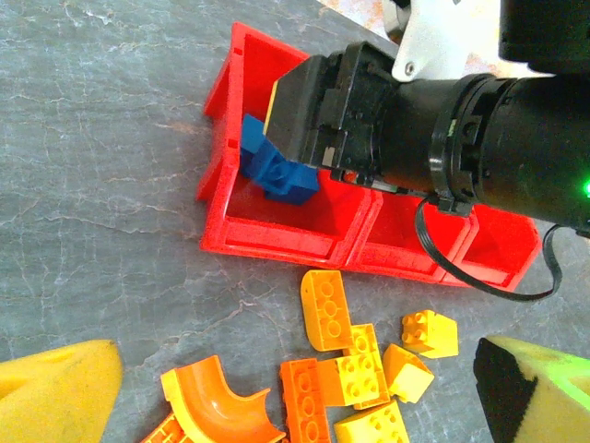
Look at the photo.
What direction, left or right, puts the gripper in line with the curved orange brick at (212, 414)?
left
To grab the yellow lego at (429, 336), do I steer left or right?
right
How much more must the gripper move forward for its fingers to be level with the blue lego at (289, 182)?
22.5 cm
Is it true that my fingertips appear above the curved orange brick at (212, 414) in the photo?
yes
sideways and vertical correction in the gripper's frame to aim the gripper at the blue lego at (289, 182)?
left: 0.5 cm; down: 3.2 cm
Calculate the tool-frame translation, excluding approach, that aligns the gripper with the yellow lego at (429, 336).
right: 12.0 cm; down: 16.0 cm
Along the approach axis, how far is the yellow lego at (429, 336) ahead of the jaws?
17.8 cm
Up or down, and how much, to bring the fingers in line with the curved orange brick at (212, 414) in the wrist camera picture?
down: 13.2 cm
